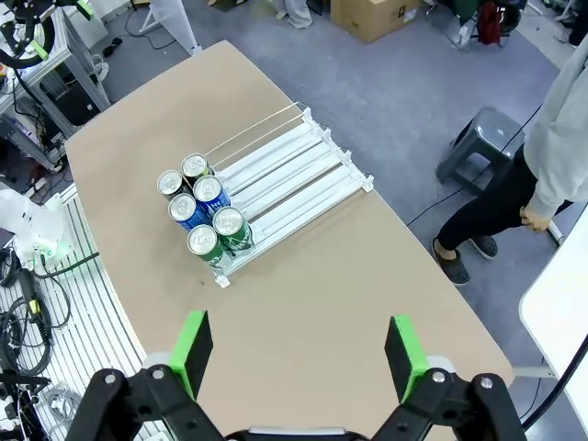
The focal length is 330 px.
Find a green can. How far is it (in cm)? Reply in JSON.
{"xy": [230, 222], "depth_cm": 53.9}
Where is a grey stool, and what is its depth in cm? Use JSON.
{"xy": [484, 137], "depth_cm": 127.5}
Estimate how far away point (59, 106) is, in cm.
171.2
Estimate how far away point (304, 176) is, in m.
0.711
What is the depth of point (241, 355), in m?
0.600
